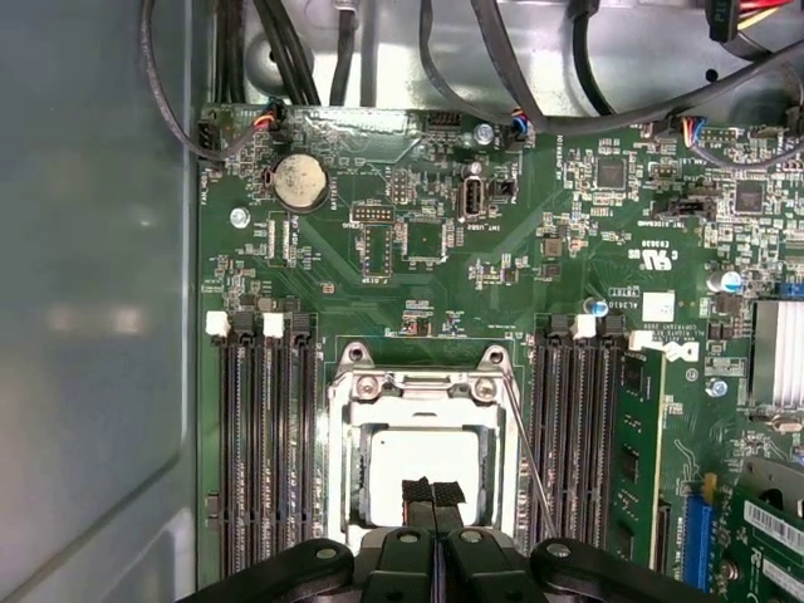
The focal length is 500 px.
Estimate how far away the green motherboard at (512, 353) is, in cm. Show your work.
Actual size ≈ 22.5 cm
Endpoints: (199, 344), (752, 360)
Apparent size = √((752 − 199)² + (360 − 344)²) = 553 px
Depth = focal length × actual size ÷ apparent size = 500 × 22.5 ÷ 553 = 20.3 cm
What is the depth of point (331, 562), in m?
0.099
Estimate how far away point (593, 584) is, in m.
0.095
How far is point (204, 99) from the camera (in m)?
0.197
